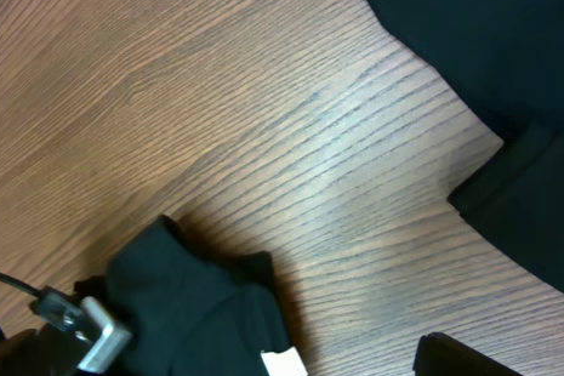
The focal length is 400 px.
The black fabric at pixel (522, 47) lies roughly 27.6 cm from the fingertips.
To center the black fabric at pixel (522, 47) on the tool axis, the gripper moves 18.4 cm right and 6.1 cm up.
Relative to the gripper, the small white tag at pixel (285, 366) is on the right.
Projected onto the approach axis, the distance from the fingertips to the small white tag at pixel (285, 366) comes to 16.1 cm.
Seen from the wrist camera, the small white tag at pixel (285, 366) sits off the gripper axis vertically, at 17.5 cm down.
